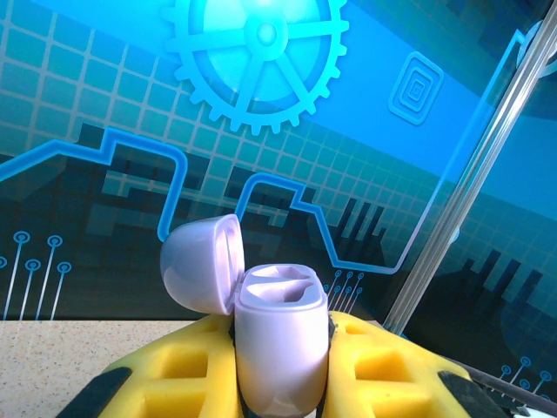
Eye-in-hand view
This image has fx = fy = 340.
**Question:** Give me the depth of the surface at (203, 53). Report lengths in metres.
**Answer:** 0.458m

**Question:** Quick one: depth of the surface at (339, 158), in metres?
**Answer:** 0.634m

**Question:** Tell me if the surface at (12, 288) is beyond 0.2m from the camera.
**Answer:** Yes

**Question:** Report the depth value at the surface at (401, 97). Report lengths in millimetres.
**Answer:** 646mm

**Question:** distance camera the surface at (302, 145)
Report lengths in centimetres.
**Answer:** 58.5cm

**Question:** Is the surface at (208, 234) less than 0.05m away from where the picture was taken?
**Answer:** No

